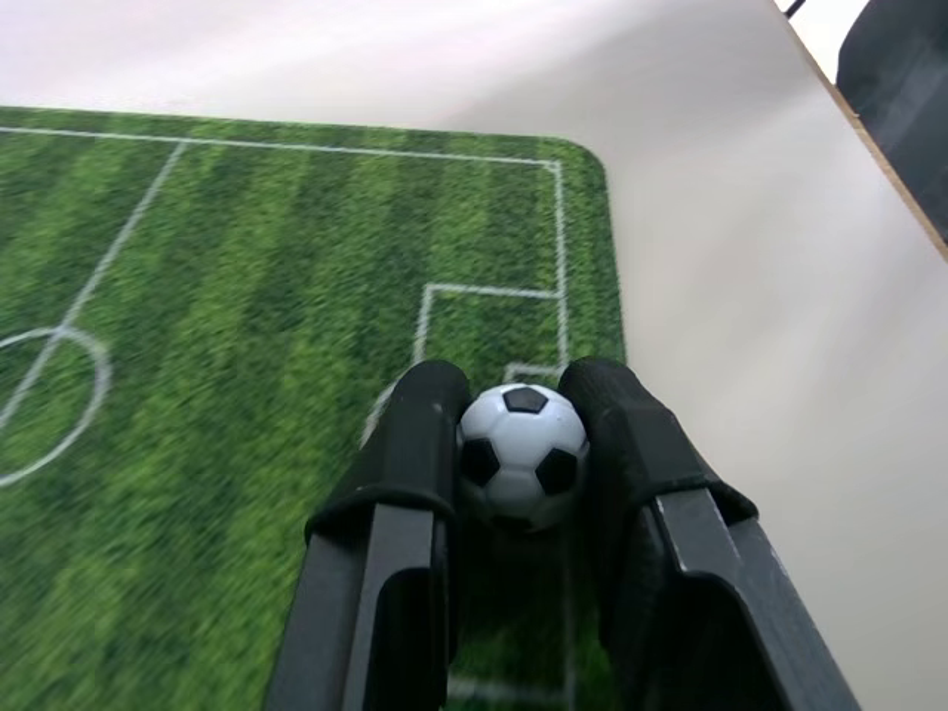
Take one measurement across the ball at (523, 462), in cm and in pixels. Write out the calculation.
Physical size ≈ 2.1 cm
Edge pixels: (523, 384), (523, 532)
Apparent size = 532 − 384 = 148 px
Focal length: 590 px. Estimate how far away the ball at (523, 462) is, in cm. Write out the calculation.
Depth = focal length × physical size / apparent size = 590 × 2.1 / 148 = 8.4 cm
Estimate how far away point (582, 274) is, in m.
0.131
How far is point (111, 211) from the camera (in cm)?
14.9
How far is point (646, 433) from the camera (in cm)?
7.1
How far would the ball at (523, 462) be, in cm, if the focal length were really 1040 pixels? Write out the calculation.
Depth = focal length × physical size / apparent size = 1040 × 2.1 / 148 = 14.8 cm
